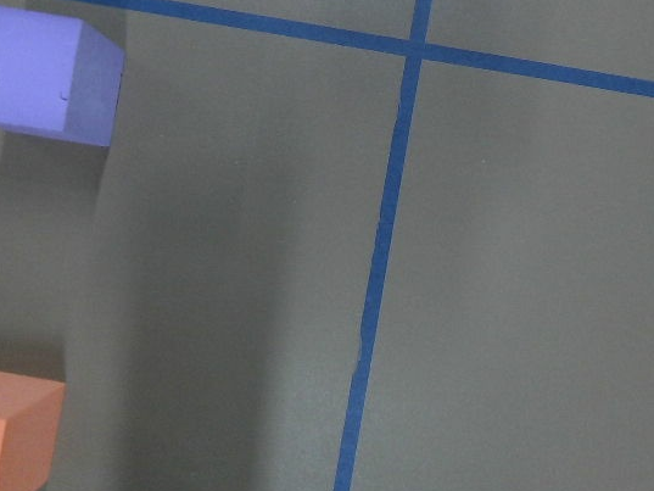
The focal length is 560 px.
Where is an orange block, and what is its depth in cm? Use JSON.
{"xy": [1, 429], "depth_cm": 28.2}
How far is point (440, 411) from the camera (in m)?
0.354
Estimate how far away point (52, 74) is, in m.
0.289
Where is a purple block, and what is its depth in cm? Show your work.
Position in the image: (37, 71)
Opposite edges: (27, 133), (48, 14)
Size in the image = sqrt((48 - 27)^2 + (133 - 14)^2) = 121 px
Actual size: about 6.3 cm
Depth = focal length * actual size / size in the image = 560 * 6.3 / 121 = 29.2 cm
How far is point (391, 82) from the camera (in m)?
0.357
